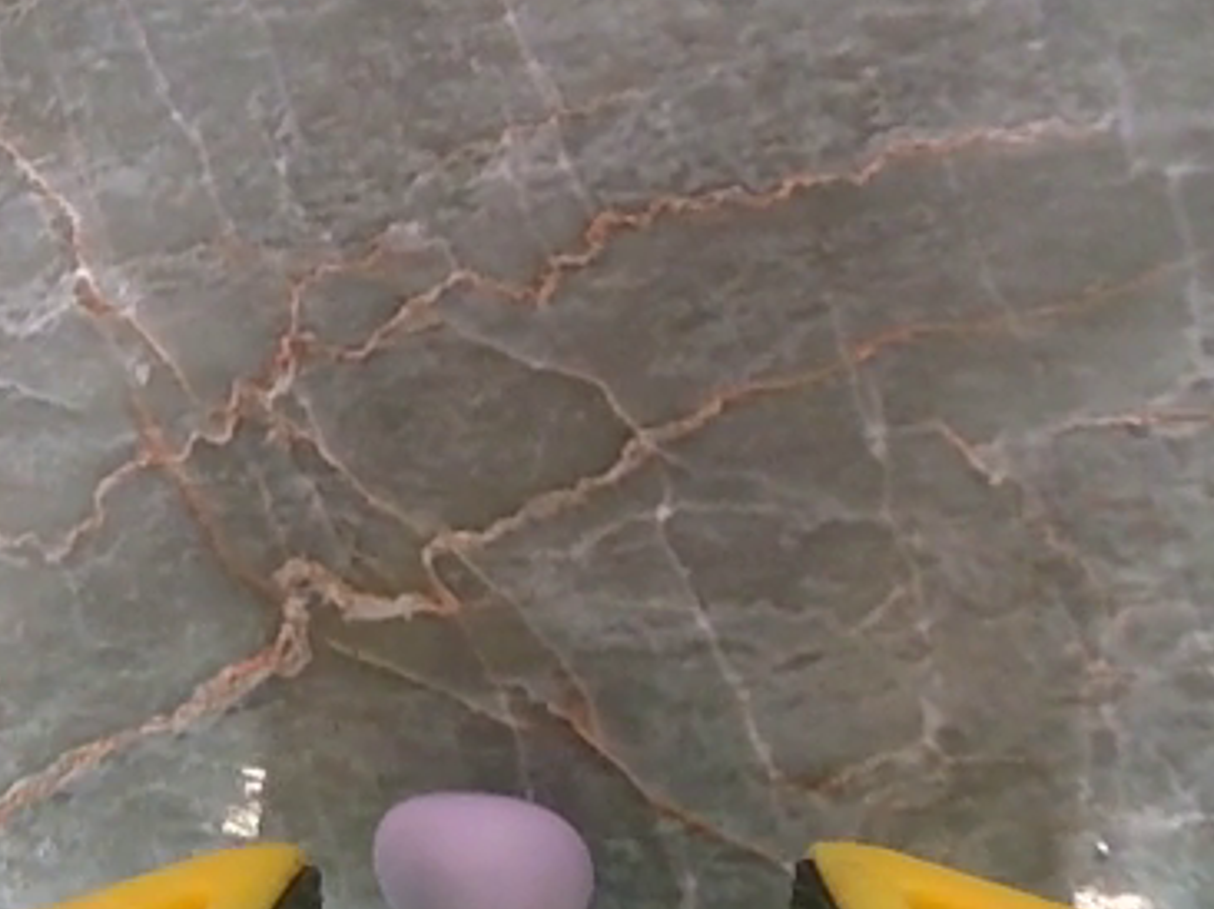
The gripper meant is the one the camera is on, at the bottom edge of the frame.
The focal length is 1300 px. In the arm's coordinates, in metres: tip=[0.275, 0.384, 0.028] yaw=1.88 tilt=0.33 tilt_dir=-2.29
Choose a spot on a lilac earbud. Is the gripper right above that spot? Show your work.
Lilac earbud: at (489, 874)
Going straight down, the gripper lands at: (563, 877)
Error right in the picture: about -0.005 m
Error up in the picture: about 0.001 m
Picture right, in the arm's axes = (cos(yaw), sin(yaw)) = (cos(1.88), sin(1.88)) = (-0.304, 0.953)
Picture up, in the arm's axes = (-sin(yaw), cos(yaw)) = (-0.953, -0.304)
Move = error right * picture right + error up * picture up = -0.005 * (-0.304, 0.953) + 0.001 * (-0.953, -0.304) = (0.001, -0.005) m
Goal = tip + move = (0.275, 0.384) + (0.001, -0.005) = (0.276, 0.379) m
Distance to move = sqrt(0.001^2 + (-0.005)^2) = 0.005 m
Lined up (within 0.02 m)? 0.005 < 0.02, so yes
